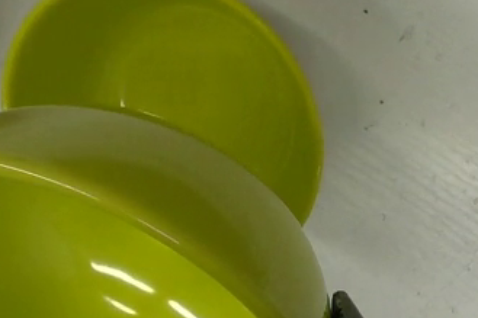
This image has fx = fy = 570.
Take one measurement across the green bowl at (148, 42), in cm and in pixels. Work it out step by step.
Physical span ≈ 10.0 cm
Edges: (30, 15), (320, 127)
Apparent span = √((320 - 30)² + (127 - 15)²) = 311 px
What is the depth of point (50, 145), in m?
0.095
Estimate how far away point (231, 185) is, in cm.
11.1
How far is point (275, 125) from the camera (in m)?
0.220
